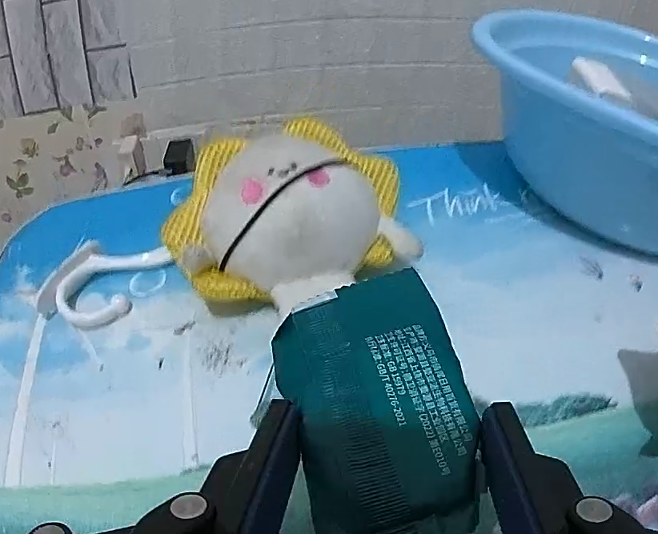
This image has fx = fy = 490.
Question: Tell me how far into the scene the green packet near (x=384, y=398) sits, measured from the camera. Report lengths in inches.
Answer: 4.6

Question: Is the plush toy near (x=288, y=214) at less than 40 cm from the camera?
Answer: yes

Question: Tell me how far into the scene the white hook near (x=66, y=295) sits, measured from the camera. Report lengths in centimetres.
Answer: 23.4

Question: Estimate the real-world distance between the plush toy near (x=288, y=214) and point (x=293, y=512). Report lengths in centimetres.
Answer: 11.6

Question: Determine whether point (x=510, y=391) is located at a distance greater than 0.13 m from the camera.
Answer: yes

